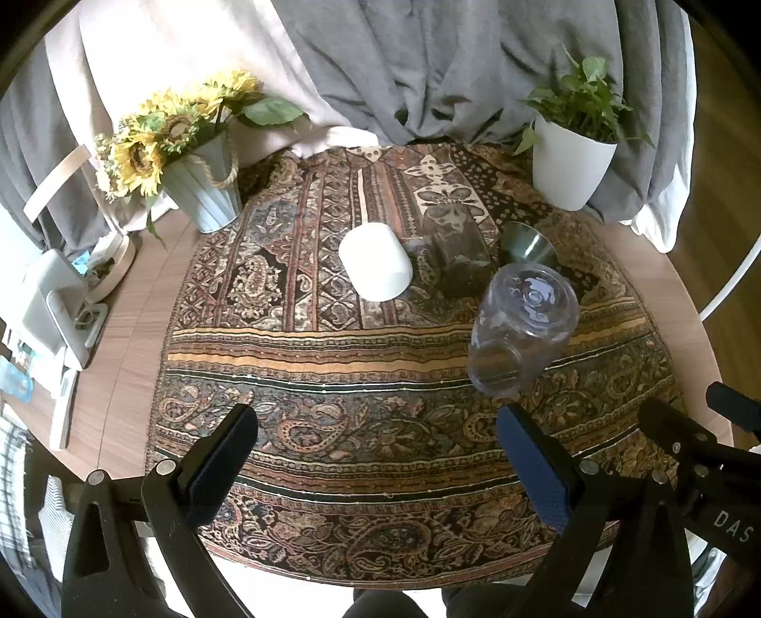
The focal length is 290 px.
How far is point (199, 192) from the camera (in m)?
0.36
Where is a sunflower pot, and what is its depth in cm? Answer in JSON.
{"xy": [205, 188], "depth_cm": 36.3}
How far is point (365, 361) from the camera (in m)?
0.29
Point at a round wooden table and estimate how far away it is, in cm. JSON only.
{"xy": [129, 333], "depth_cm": 34.3}
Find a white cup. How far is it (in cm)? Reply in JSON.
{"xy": [376, 262], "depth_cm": 28.1}
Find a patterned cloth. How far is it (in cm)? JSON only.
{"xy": [333, 362], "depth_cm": 28.8}
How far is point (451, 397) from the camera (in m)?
0.26
